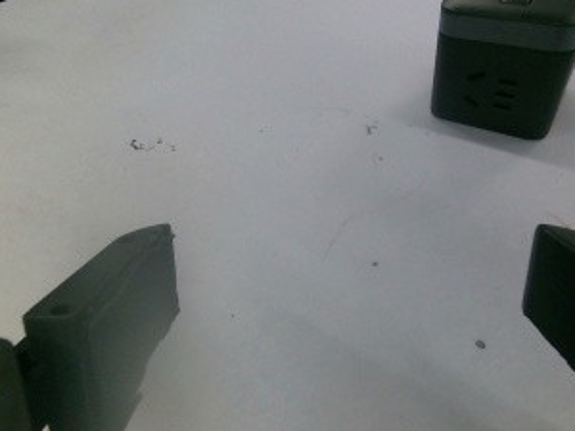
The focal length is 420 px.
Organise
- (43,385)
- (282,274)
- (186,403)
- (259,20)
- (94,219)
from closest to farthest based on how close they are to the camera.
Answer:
(43,385) < (186,403) < (282,274) < (94,219) < (259,20)

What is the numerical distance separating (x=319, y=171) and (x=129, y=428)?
5.06 inches

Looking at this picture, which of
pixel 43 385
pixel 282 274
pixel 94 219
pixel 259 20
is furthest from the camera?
pixel 259 20

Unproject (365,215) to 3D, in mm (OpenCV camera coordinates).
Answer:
(33, 0, 177)

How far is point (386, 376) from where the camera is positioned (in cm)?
12.9

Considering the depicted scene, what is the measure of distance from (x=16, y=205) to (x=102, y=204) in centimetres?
4.7

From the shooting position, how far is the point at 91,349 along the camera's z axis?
64mm

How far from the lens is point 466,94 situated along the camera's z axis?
197mm

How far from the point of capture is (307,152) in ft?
0.695

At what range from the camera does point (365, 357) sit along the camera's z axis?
13.4cm

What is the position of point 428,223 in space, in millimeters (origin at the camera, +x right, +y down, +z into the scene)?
(58, 3, 169)

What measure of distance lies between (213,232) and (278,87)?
120 millimetres

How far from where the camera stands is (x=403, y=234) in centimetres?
16.7

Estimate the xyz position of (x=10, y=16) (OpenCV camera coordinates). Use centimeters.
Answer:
(-27.3, -19.7, 42.6)

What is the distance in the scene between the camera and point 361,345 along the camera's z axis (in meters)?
0.137

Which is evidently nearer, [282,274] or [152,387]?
[152,387]

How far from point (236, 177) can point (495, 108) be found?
0.129 m

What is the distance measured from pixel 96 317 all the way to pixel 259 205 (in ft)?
0.418

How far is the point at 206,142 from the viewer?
0.758ft

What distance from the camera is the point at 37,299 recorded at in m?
0.172

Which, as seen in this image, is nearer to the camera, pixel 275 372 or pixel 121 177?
pixel 275 372

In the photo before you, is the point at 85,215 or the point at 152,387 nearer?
the point at 152,387

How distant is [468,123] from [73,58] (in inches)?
11.75
